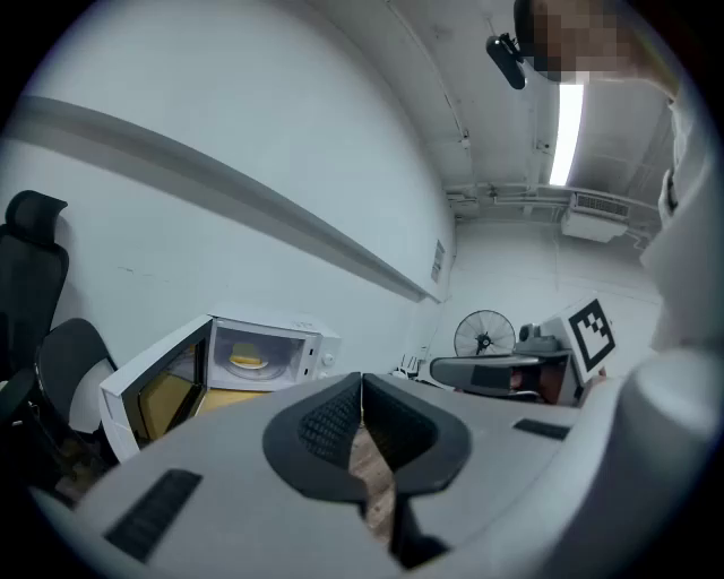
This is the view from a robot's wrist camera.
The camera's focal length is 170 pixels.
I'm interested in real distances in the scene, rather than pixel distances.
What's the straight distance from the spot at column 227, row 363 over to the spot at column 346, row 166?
A straight line from the spot at column 227, row 363 to the spot at column 346, row 166 would be 1.19 m long.
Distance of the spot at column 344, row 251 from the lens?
The camera is separated from the spot at column 344, row 251 by 1.23 m.
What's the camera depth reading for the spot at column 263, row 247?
The spot at column 263, row 247 lies at roughly 0.80 m from the camera.
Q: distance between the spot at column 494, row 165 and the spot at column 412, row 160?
The distance from the spot at column 494, row 165 to the spot at column 412, row 160 is 1.26 m.
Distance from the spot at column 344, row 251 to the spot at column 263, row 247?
The spot at column 344, row 251 lies at a distance from the spot at column 263, row 247 of about 0.58 m.
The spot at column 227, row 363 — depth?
By my estimate, the spot at column 227, row 363 is 0.49 m from the camera.
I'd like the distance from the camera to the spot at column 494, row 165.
Along the camera's viewing axis, the spot at column 494, row 165 is 1.63 m out.
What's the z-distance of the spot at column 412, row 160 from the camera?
By my estimate, the spot at column 412, row 160 is 1.54 m from the camera.
